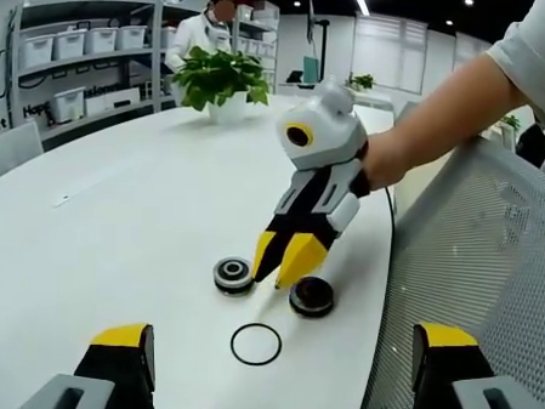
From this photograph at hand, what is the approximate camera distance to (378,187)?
0.28 meters

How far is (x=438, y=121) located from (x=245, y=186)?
33.4 cm

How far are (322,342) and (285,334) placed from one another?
34mm

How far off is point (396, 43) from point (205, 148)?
5387 millimetres

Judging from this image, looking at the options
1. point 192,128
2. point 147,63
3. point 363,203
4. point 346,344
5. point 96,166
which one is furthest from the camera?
point 147,63

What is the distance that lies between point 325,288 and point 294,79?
2204 millimetres

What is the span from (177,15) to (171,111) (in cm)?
209.6

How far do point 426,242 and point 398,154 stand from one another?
0.12 metres

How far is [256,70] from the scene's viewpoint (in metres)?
0.83

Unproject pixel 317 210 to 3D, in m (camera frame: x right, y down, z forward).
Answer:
(0.038, 0.005, 0.216)

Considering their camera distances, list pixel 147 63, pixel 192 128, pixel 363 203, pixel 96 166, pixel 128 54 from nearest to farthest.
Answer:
pixel 363 203
pixel 96 166
pixel 192 128
pixel 128 54
pixel 147 63

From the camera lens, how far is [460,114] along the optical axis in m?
0.24

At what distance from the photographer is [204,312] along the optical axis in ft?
0.74

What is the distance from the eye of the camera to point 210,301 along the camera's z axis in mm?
240

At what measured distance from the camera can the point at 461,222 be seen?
0.24 meters

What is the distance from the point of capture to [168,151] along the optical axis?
25.48 inches

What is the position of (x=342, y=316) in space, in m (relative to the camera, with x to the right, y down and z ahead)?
(0.067, 0.109, 0.227)

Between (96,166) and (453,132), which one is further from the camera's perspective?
(96,166)

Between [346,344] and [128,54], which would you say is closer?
[346,344]

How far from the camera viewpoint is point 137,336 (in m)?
0.09

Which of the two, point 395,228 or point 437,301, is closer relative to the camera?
point 437,301

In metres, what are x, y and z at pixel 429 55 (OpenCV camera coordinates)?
(3.110, -3.093, 3.871)

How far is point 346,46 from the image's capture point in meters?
4.56
